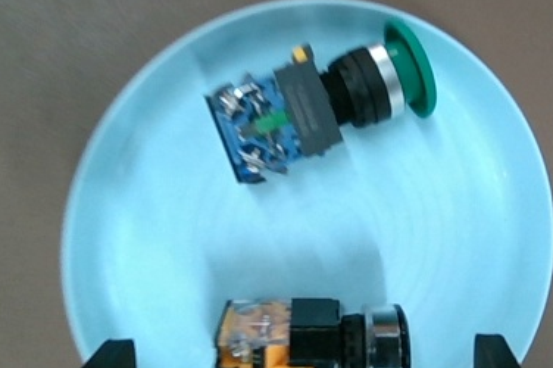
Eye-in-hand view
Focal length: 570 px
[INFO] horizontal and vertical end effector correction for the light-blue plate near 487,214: right 0.071 metres and up 0.021 metres
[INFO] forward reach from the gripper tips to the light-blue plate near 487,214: 0.078 metres
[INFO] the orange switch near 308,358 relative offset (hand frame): left 0.002 metres, down 0.016 metres and forward 0.025 metres
